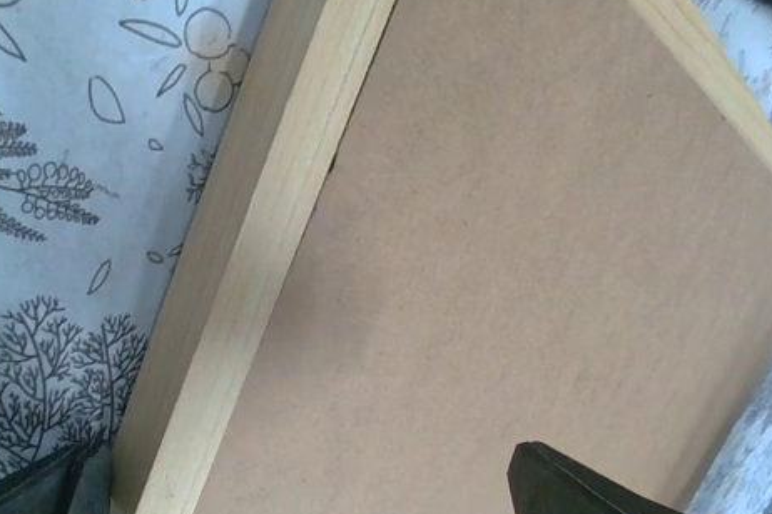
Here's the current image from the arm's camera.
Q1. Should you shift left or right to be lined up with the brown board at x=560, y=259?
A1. Right.

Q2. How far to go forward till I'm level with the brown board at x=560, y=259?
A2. Around 8.8 cm to go.

